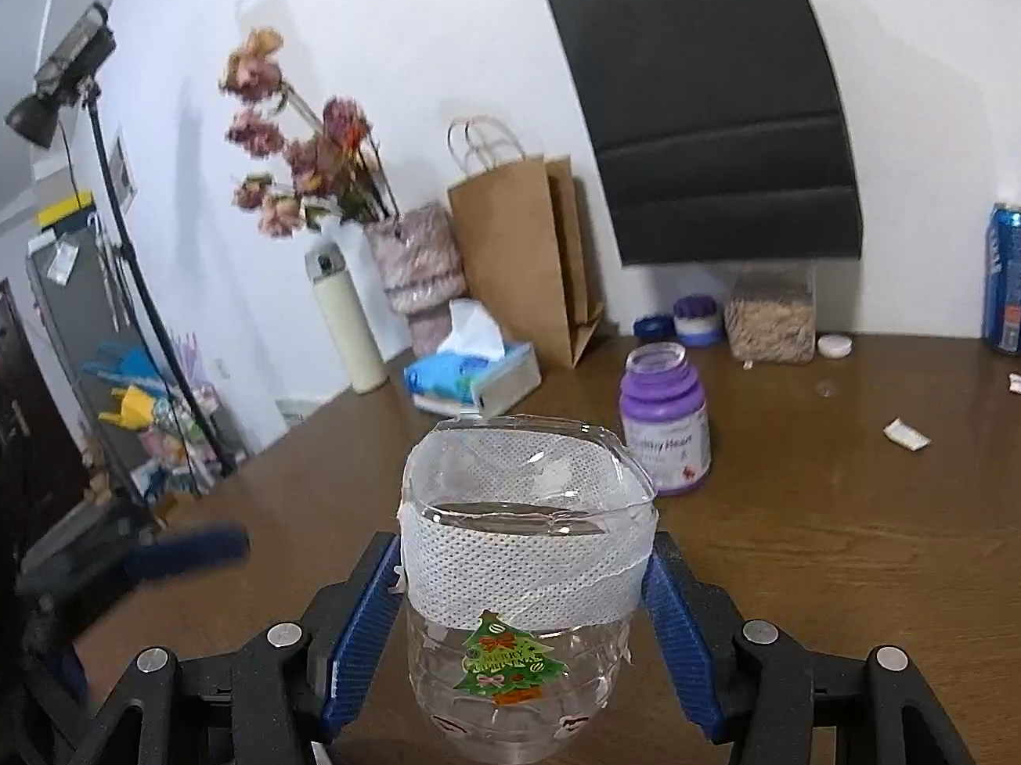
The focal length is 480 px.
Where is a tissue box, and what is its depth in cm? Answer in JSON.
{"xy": [505, 385], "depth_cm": 53.2}
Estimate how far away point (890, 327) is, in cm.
44.5
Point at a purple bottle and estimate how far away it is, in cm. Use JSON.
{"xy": [662, 392], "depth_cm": 31.0}
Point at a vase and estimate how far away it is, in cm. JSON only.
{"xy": [413, 247], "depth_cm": 64.1}
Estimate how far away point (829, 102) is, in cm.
27.0
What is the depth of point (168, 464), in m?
1.969
